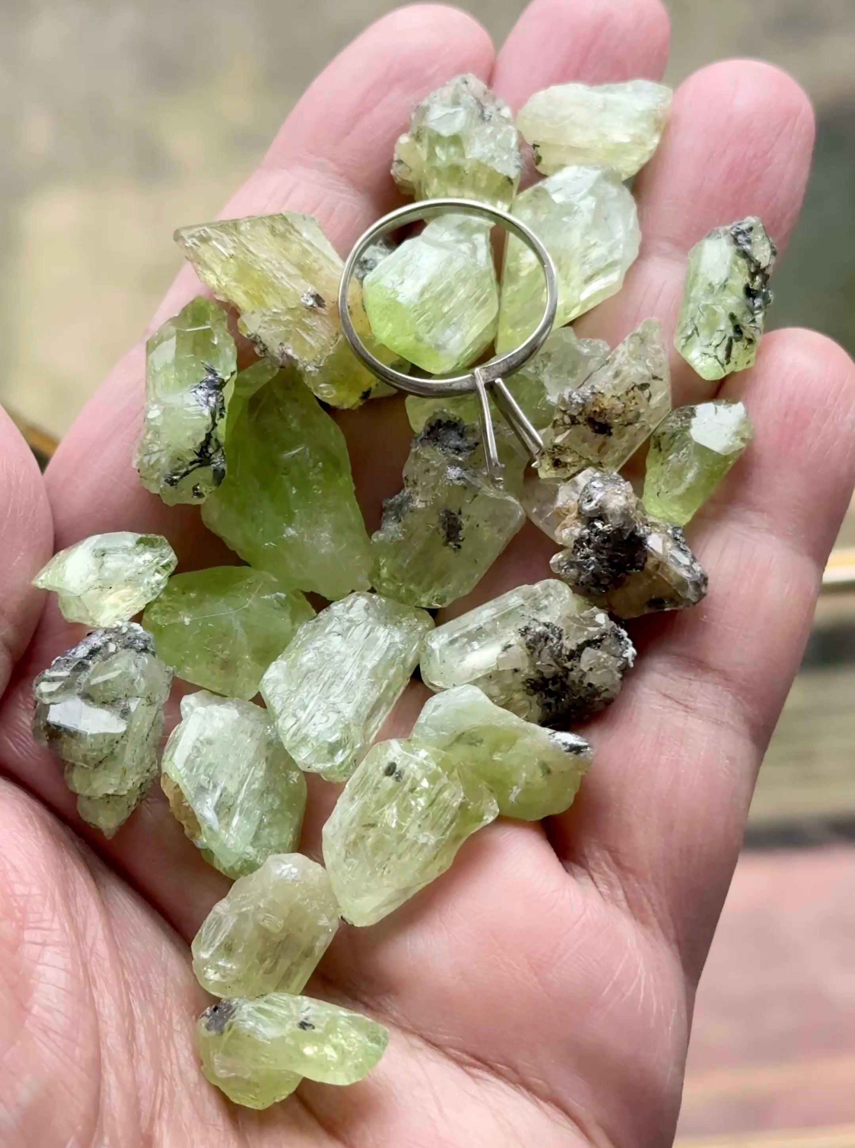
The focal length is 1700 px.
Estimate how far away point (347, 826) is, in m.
0.16
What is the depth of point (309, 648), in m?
0.17
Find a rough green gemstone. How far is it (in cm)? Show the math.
Pixel: (290, 492)
Endpoints: (239, 379), (326, 597)
Span in the image = sqrt((326 - 239)^2 + (597 - 379)^2) = 235 px
Real span: about 2.4 cm
Distance = focal length * real span / span in the image = 1700 * 2.4 / 235 = 17.4 cm
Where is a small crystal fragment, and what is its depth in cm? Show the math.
Pixel: (532, 655)
Endpoints: (422, 648), (633, 659)
Span in the image = sqrt((633 - 422)^2 + (659 - 648)^2) = 211 px
Real span: about 2.1 cm
Distance = focal length * real span / span in the image = 1700 * 2.1 / 211 = 16.9 cm
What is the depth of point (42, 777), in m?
0.17
